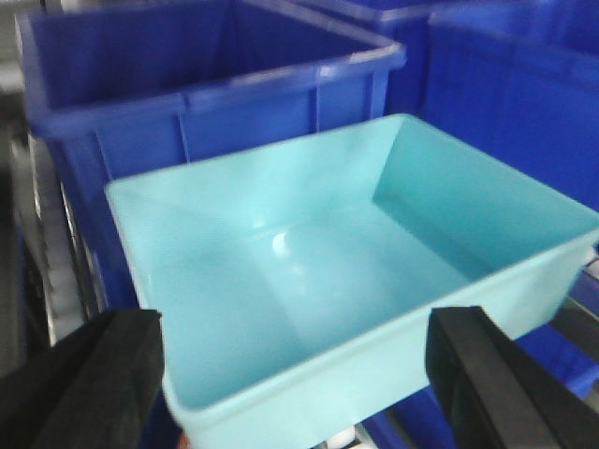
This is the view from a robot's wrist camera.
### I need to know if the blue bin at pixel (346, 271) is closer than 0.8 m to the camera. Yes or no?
yes

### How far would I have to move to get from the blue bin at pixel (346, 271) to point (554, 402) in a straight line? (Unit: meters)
roughly 0.369 m

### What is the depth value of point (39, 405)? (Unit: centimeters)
roughly 7.8 cm

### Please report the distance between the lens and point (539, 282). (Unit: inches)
roughly 13.1 in

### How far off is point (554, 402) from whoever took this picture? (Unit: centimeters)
roughly 7.8 cm

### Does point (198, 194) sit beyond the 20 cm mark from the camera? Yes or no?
yes

